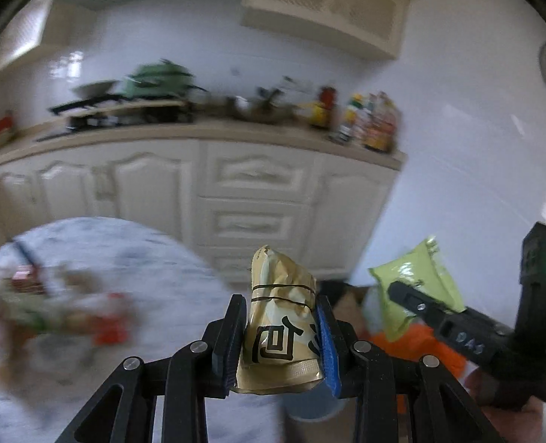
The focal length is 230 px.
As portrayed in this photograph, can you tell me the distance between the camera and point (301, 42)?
1.014m

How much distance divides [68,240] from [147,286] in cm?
19.8

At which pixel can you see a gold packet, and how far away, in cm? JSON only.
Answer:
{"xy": [277, 318], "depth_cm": 9.7}

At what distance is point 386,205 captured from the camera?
981mm

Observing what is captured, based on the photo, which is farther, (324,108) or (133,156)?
(324,108)

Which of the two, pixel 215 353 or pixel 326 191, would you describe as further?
pixel 326 191

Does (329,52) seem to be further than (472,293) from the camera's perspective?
Yes

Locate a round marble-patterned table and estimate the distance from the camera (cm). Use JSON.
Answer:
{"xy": [146, 251], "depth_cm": 32.0}

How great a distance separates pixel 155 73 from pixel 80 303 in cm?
77.9

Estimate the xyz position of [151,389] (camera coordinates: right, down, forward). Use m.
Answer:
(-0.041, 0.055, 0.058)

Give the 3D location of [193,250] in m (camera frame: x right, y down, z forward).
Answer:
(-0.318, 0.112, 0.926)

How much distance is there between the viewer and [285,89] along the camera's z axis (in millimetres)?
1151

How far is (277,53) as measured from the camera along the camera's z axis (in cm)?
103.3

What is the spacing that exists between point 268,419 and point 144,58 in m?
1.438

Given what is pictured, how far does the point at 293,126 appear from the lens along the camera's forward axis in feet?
3.336

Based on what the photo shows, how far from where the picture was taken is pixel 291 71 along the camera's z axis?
109.9cm

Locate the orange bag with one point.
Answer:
[427,352]

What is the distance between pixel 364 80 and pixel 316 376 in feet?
4.880

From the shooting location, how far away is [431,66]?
680 millimetres

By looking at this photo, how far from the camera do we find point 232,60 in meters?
1.019
